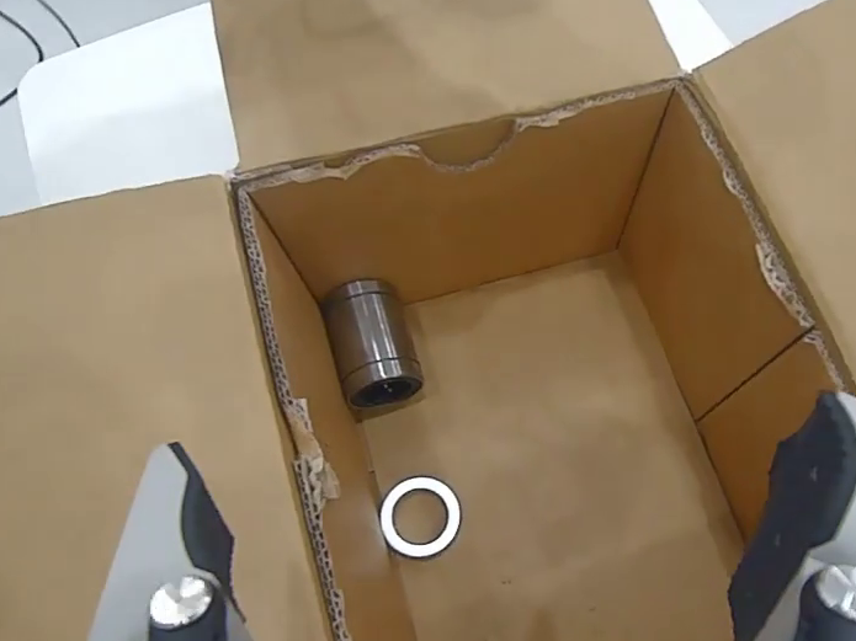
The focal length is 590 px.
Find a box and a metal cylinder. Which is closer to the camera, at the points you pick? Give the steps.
Box: at (634, 262), depth ≈ 40.2 cm
Metal cylinder: at (372, 348), depth ≈ 35.5 cm
Depths: 35.5 < 40.2
Closer to the camera: metal cylinder
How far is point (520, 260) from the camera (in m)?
0.404
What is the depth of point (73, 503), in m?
0.214
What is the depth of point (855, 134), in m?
0.254
